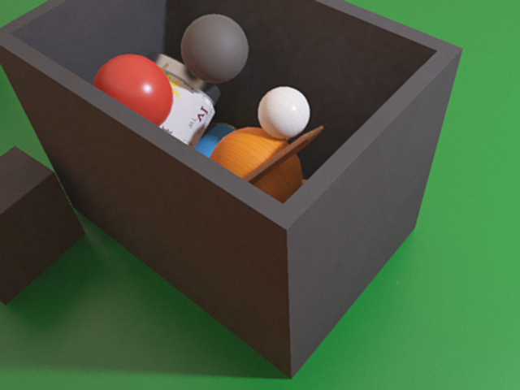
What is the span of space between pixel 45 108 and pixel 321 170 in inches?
9.77

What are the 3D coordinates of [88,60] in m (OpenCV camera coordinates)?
(-0.155, -0.122, 0.523)

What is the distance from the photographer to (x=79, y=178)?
0.531 metres

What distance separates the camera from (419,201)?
0.536m

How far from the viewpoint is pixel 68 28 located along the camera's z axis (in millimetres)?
489

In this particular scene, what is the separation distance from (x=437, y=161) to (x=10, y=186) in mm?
435

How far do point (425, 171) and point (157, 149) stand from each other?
0.247 meters

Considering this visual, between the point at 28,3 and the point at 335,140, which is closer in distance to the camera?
the point at 335,140

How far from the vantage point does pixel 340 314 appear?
1.679 ft

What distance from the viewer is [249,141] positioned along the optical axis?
18.09 inches

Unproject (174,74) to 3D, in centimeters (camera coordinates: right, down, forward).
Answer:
(-7.5, -10.5, 50.1)

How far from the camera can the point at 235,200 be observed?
33.8cm

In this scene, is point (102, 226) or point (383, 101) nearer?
point (383, 101)

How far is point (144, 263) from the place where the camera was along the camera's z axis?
1.871 feet

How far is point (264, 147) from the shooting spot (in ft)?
1.500

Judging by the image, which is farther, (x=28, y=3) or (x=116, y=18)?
(x=28, y=3)

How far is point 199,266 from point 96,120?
0.139 metres

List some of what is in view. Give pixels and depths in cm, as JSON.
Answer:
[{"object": "ball", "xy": [283, 113], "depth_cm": 44.4}]
